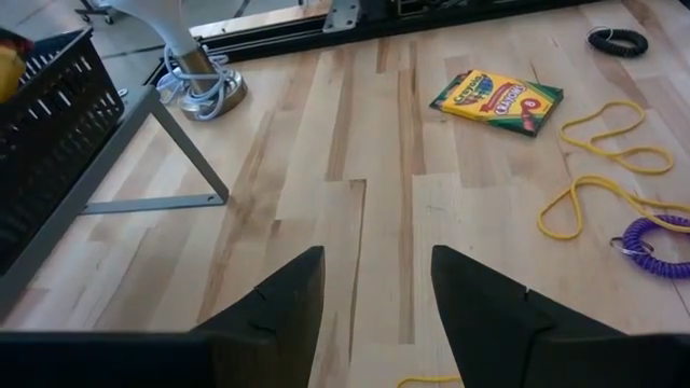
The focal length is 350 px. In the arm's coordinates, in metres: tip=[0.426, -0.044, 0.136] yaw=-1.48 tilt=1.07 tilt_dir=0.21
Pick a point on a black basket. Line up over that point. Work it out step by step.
Black basket: pixel (60, 114)
Where the gripper would land: (414, 380)
Error right in the picture ≈ -0.173 m
Error up in the picture ≈ 0.105 m
Picture right, in the arm's axes = (cos(yaw), sin(yaw)) = (cos(-1.48), sin(-1.48)) = (0.091, -0.996)
Picture up, in the arm's axes = (-sin(yaw), cos(yaw)) = (0.996, 0.091)
Move = error right × picture right + error up × picture up = -0.173 × (0.091, -0.996) + 0.105 × (0.996, 0.091) = (0.089, 0.182) m
Target = tip + move = (0.426, -0.044) + (0.089, 0.182) = (0.515, 0.138) m
Length of the move = √(0.089² + 0.182²) = 0.203 m
Lined up before moving (within 0.02 m)? 0.203 ≥ 0.02, so no
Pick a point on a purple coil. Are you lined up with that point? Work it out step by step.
Purple coil: pixel (666, 269)
Where the gripper would land: (414, 380)
Error right in the picture ≈ 0.171 m
Error up in the picture ≈ 0.056 m
Picture right, in the arm's axes = (cos(yaw), sin(yaw)) = (cos(-1.48), sin(-1.48)) = (0.091, -0.996)
Picture up, in the arm's axes = (-sin(yaw), cos(yaw)) = (0.996, 0.091)
Move = error right × picture right + error up × picture up = 0.171 × (0.091, -0.996) + 0.056 × (0.996, 0.091) = (0.071, -0.165) m
Target = tip + move = (0.426, -0.044) + (0.071, -0.165) = (0.497, -0.209) m
Length of the move = √(0.071² + (-0.165)²) = 0.180 m
Lined up (within 0.02 m)? 0.180 ≥ 0.02, so no
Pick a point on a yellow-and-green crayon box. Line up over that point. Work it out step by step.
Yellow-and-green crayon box: pixel (511, 102)
Where the gripper would land: (414, 380)
Error right in the picture ≈ 0.129 m
Error up in the picture ≈ 0.249 m
Picture right, in the arm's axes = (cos(yaw), sin(yaw)) = (cos(-1.48), sin(-1.48)) = (0.091, -0.996)
Picture up, in the arm's axes = (-sin(yaw), cos(yaw)) = (0.996, 0.091)
Move = error right × picture right + error up × picture up = 0.129 × (0.091, -0.996) + 0.249 × (0.996, 0.091) = (0.260, -0.106) m
Target = tip + move = (0.426, -0.044) + (0.260, -0.106) = (0.686, -0.150) m
Length of the move = √(0.260² + (-0.106)²) = 0.281 m
Lined up before moving (within 0.02 m)? 0.281 ≥ 0.02, so no
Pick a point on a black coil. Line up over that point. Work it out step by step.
Black coil: pixel (599, 38)
Where the gripper would land: (414, 380)
Error right in the picture ≈ 0.248 m
Error up in the picture ≈ 0.335 m
Picture right, in the arm's axes = (cos(yaw), sin(yaw)) = (cos(-1.48), sin(-1.48)) = (0.091, -0.996)
Picture up, in the arm's axes = (-sin(yaw), cos(yaw)) = (0.996, 0.091)
Move = error right × picture right + error up × picture up = 0.248 × (0.091, -0.996) + 0.335 × (0.996, 0.091) = (0.356, -0.217) m
Target = tip + move = (0.426, -0.044) + (0.356, -0.217) = (0.782, -0.261) m
Length of the move = √(0.356² + (-0.217)²) = 0.417 m
Lined up before moving (within 0.02 m)? 0.417 ≥ 0.02, so no
